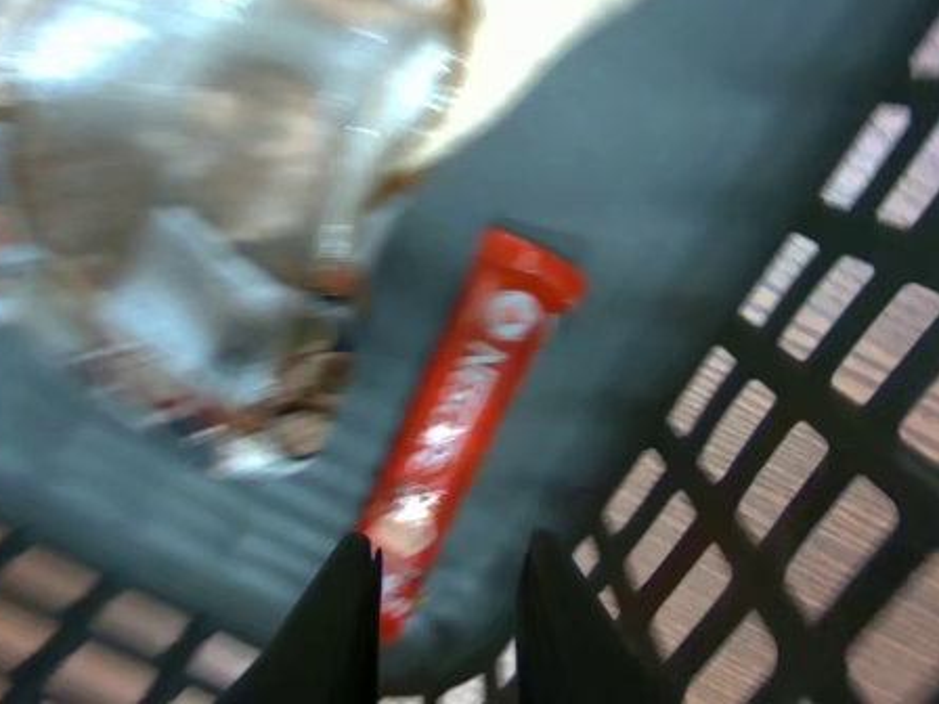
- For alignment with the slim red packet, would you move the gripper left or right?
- right
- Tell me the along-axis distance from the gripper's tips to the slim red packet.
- 0.120 m
